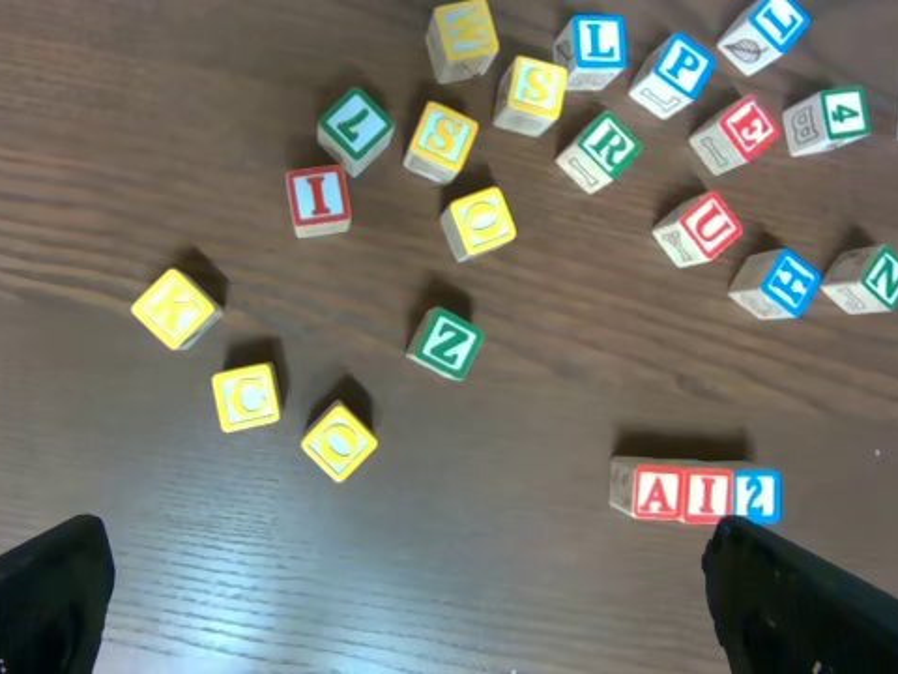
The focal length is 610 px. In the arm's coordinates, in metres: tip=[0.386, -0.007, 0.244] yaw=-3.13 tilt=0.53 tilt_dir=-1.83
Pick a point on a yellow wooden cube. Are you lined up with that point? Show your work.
Yellow wooden cube: at (337, 442)
Going straight down, the gripper lands at: (335, 423)
Gap right in the picture ≈ 0.001 m
Gap up in the picture ≈ -0.010 m
Picture right, in the arm's axes = (cos(yaw), sin(yaw)) = (cos(-3.13), sin(-3.13)) = (-1.000, -0.012)
Picture up, in the arm's axes = (-sin(yaw), cos(yaw)) = (0.012, -1.000)
Move = gap right × picture right + gap up × picture up = 0.001 × (-1.000, -0.012) + (-0.010) × (0.012, -1.000) = (-0.001, 0.010) m
Target = tip + move = (0.386, -0.007) + (-0.001, 0.010) = (0.385, 0.003) m
Distance to move = √((-0.001)² + 0.010²) = 0.010 m
Lined up (within 0.02 m)? 0.010 < 0.02, so yes
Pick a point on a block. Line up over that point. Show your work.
Block: at (176, 309)
Going straight down, the gripper lands at: (335, 423)
Gap right in the picture ≈ -0.079 m
Gap up in the picture ≈ 0.057 m
Picture right, in the arm's axes = (cos(yaw), sin(yaw)) = (cos(-3.13), sin(-3.13)) = (-1.000, -0.012)
Picture up, in the arm's axes = (-sin(yaw), cos(yaw)) = (0.012, -1.000)
Move = gap right × picture right + gap up × picture up = -0.079 × (-1.000, -0.012) + 0.057 × (0.012, -1.000) = (0.080, -0.056) m
Target = tip + move = (0.386, -0.007) + (0.080, -0.056) = (0.466, -0.063) m
Distance to move = √(0.080² + (-0.056)²) = 0.098 m
Already lined up (within 0.02 m)? 0.098 ≥ 0.02, so no
